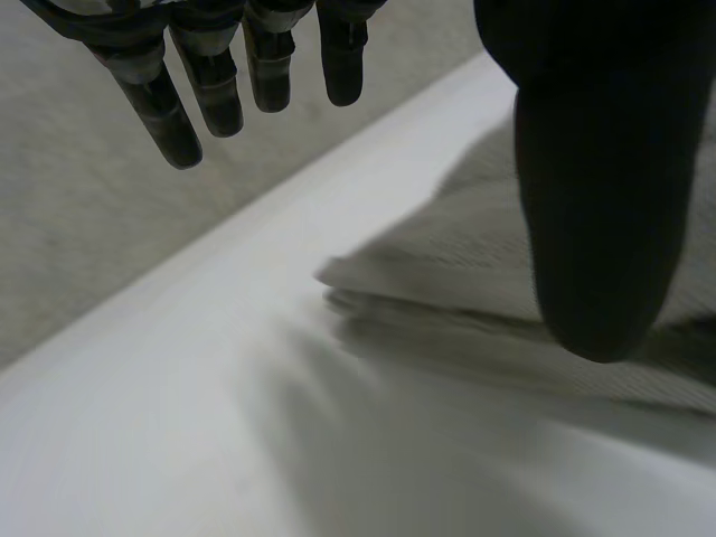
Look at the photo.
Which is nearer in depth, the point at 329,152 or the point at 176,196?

point at 176,196

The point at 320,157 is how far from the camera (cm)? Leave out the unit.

73.2

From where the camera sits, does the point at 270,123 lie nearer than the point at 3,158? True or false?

false

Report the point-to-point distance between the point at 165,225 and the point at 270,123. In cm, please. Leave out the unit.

22.3

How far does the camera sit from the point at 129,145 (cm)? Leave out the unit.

59.1

